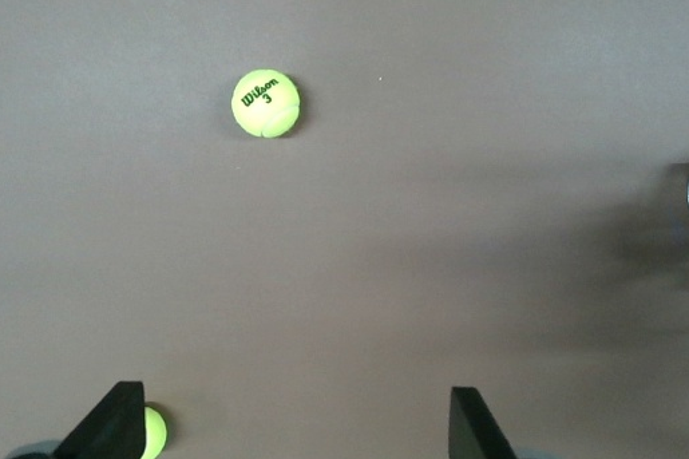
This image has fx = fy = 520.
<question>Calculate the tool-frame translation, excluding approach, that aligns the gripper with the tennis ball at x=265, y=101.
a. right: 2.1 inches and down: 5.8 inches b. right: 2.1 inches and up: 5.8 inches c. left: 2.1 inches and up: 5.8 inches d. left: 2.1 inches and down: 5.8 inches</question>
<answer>c</answer>
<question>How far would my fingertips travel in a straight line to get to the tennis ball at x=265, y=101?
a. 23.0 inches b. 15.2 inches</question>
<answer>b</answer>
